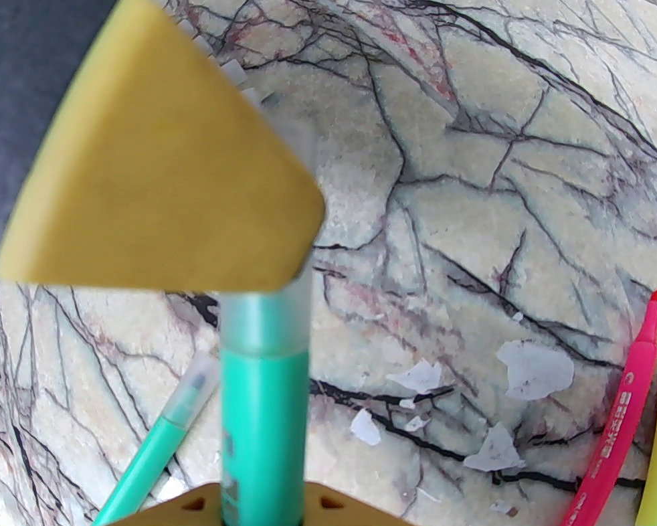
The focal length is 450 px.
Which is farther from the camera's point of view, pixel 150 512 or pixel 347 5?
pixel 347 5

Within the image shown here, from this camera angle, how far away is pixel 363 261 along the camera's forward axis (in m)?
0.20

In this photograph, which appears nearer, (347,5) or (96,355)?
(96,355)

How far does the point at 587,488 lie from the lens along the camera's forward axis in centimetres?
13.4

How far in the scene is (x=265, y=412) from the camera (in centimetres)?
6.4

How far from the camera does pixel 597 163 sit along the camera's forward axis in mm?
188

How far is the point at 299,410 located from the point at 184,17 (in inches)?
13.19

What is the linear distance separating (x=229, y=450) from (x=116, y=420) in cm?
16.8

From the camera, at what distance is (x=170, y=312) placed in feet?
0.70

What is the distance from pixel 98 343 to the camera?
8.51 inches

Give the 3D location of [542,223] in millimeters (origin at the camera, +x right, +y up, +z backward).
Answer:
(99, 17, -186)

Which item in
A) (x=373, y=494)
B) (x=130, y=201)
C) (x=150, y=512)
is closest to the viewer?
(x=130, y=201)

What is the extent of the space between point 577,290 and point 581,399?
0.153 ft

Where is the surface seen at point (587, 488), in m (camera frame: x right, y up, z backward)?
(0.106, -0.088, -0.134)

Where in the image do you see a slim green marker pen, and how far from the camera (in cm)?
(262, 380), 6.4 cm

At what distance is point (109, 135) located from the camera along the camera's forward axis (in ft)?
0.13

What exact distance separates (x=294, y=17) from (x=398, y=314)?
20.8 cm

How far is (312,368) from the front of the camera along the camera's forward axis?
18.8 centimetres
